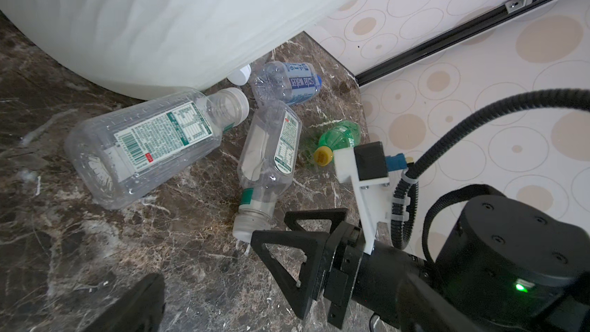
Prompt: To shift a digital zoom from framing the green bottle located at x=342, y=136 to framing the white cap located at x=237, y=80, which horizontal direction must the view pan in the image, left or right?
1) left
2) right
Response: 1)

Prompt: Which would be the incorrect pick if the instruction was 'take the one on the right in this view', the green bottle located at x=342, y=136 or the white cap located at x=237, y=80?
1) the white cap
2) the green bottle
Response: 1)

